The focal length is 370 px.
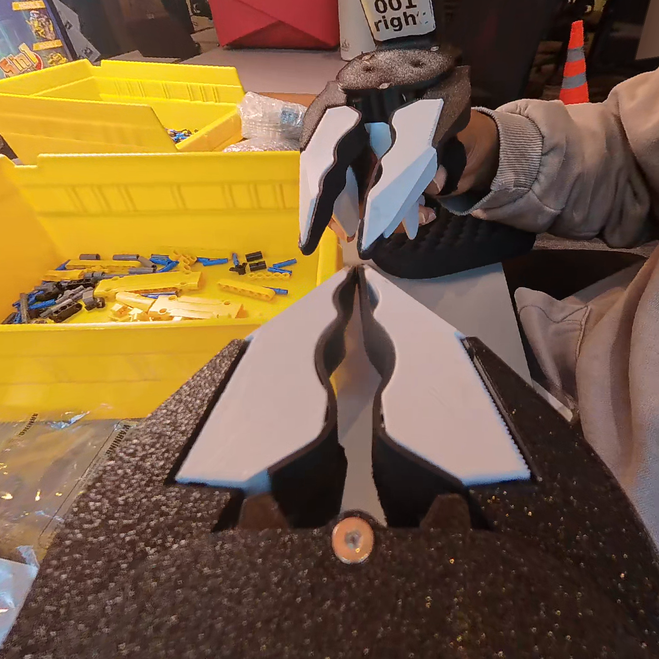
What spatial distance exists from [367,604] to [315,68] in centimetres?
90.9

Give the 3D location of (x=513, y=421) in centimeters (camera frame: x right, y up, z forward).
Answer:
(3.8, -1.8, 7.3)

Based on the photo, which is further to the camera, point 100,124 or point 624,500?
point 100,124

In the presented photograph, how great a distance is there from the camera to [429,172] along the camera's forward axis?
0.555ft

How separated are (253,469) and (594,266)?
49.4cm

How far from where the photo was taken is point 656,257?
0.242m

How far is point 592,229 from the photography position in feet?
1.090

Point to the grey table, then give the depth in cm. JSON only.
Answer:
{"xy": [461, 297], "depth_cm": 32.5}

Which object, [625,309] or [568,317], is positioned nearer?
[625,309]

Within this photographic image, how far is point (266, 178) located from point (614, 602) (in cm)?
34.5

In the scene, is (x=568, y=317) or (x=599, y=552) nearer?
(x=599, y=552)

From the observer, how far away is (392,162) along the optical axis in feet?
0.546

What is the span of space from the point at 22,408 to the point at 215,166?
22.6 cm

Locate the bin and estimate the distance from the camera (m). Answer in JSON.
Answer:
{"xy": [117, 330], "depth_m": 0.182}

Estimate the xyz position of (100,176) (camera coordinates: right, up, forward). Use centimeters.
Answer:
(-20.1, 13.9, 33.9)

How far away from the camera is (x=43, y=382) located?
22.4 cm

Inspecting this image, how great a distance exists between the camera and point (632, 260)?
41.1 centimetres

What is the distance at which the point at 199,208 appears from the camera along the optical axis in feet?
1.159

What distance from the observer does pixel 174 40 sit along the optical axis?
91.8 centimetres
